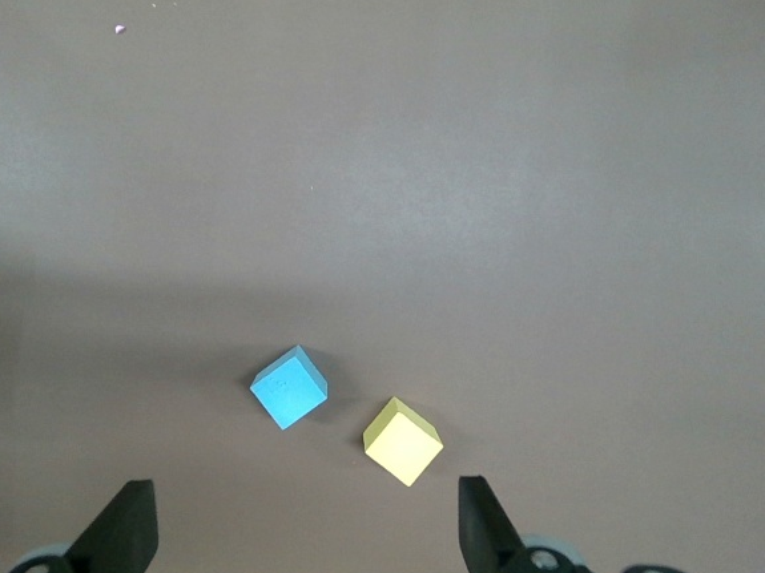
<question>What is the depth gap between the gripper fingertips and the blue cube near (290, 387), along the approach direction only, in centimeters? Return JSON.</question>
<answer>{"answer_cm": 37.8}</answer>
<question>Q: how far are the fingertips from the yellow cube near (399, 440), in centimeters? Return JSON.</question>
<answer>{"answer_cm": 40.8}</answer>
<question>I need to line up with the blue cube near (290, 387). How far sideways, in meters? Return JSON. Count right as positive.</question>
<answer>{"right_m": -0.041}</answer>
